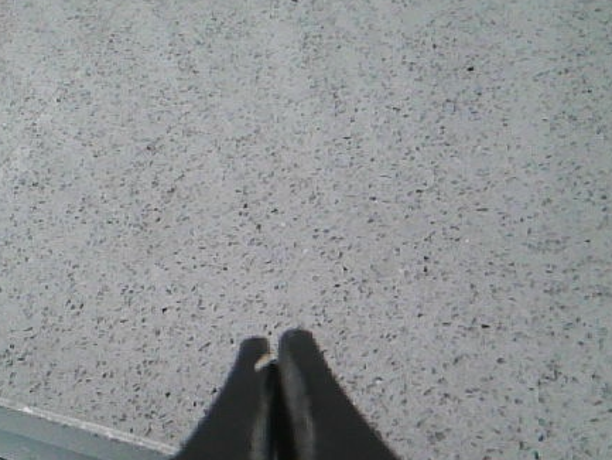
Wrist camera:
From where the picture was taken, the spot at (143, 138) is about 0.368 m away.
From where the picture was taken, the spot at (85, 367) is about 0.289 m away.
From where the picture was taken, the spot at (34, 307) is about 0.312 m away.
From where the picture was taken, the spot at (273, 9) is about 0.417 m away.
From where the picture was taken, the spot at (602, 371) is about 0.249 m away.
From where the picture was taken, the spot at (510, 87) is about 0.338 m away.
